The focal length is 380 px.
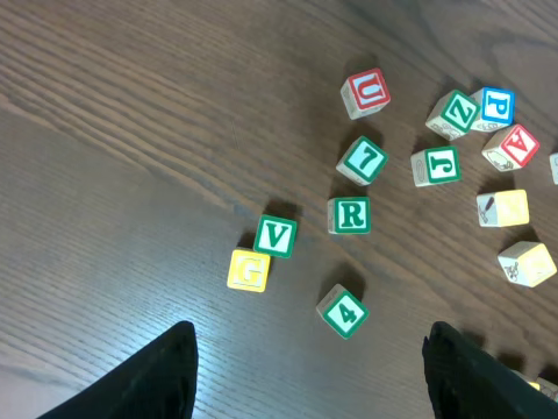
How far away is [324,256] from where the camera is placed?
337mm

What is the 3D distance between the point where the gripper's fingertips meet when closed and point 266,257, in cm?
21.0

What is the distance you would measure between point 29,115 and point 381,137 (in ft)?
0.99

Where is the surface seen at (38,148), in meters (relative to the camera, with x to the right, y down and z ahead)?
(-0.199, -0.051, 0.328)

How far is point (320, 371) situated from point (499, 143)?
0.850 feet

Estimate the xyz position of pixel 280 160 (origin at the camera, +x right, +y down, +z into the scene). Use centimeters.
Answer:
(0.2, -4.4, 33.8)

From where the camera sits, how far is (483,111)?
31.8 cm

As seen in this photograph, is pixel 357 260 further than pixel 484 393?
Yes

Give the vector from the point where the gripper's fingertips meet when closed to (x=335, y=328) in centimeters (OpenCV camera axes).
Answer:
(4.0, 6.4, 21.1)

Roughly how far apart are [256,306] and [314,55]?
231mm

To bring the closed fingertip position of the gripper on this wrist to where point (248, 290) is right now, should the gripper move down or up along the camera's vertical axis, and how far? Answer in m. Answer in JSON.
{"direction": "down", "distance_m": 0.030}

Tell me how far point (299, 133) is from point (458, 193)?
6.33 inches

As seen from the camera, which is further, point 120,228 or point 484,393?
point 120,228

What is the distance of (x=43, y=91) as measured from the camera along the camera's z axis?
33.0cm

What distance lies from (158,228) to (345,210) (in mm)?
160

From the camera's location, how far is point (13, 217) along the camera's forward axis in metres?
0.33

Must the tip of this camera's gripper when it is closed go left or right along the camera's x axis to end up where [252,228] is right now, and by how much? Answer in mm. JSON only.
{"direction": "left", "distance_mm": 29}

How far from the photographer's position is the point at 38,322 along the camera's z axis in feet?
1.06

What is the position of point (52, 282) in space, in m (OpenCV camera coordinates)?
(-0.186, 0.060, 0.325)

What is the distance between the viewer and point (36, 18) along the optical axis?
332 mm

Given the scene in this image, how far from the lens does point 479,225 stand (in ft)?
1.13

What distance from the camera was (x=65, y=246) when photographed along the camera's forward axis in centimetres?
32.6

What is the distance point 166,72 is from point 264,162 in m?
0.11

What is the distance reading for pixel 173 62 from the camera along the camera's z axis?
1.103 ft

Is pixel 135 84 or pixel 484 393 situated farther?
pixel 135 84
